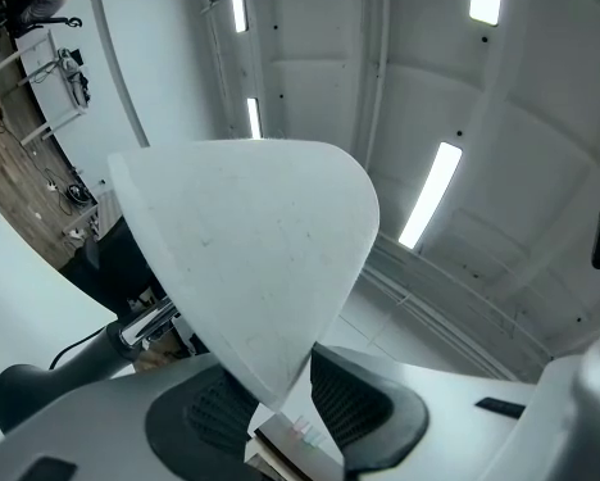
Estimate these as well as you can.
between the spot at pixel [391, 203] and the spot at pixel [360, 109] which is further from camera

The spot at pixel [391, 203] is deeper.

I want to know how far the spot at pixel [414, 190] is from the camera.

I'd estimate 2.50 m.

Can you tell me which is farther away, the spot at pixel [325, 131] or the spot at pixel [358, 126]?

The spot at pixel [325, 131] is the farther one.

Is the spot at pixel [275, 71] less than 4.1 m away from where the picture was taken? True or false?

True

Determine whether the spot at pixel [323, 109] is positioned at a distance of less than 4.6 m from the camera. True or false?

True

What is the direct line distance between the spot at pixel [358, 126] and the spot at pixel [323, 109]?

roughly 0.62 m

